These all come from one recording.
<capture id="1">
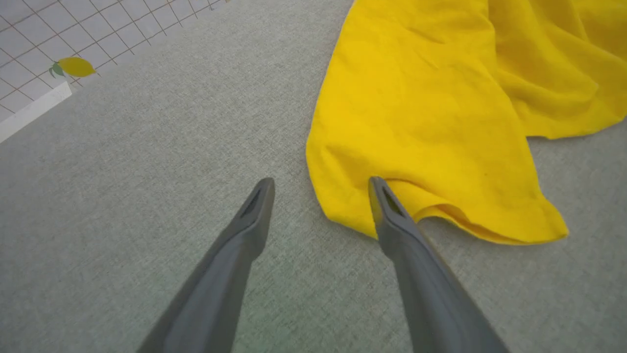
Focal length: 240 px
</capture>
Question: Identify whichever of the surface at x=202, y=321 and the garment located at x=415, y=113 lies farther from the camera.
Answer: The garment located at x=415, y=113 lies farther out.

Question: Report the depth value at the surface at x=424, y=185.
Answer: About 0.127 meters from the camera.

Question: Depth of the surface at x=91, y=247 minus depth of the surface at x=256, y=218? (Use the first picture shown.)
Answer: Estimated 0.040 meters.

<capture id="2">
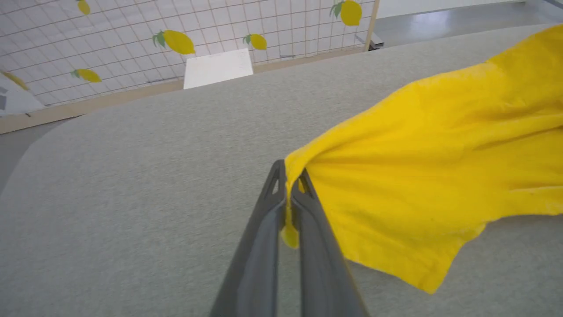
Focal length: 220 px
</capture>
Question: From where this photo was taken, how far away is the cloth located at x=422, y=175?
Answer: About 0.159 meters.

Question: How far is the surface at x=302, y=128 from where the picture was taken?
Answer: Estimated at 0.234 meters.

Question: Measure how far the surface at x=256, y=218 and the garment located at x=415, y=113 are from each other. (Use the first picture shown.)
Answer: Straight line: 0.119 meters.

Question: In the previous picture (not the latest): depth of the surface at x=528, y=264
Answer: Somewhere near 0.114 meters.

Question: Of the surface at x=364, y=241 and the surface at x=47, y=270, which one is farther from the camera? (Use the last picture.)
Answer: I'd go with the surface at x=47, y=270.

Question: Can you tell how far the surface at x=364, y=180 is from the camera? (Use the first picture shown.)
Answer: Roughly 0.129 meters from the viewpoint.

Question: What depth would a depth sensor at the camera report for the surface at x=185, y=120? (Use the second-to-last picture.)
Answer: It's about 0.163 meters away.

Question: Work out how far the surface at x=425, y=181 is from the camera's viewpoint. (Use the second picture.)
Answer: Roughly 0.157 meters from the viewpoint.

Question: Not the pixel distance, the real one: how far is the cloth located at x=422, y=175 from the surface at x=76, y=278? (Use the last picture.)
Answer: It comes to 0.289 meters.

